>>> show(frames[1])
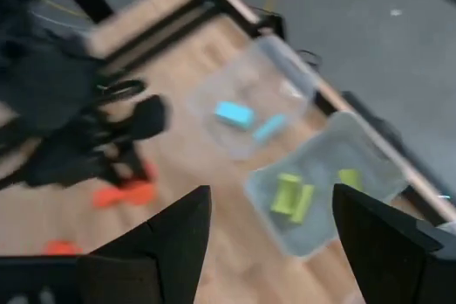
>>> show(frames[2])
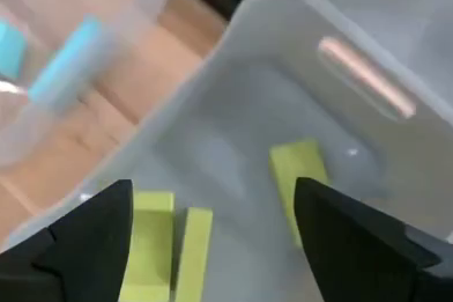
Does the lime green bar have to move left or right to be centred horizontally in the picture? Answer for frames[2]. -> Left.
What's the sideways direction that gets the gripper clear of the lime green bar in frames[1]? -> Left.
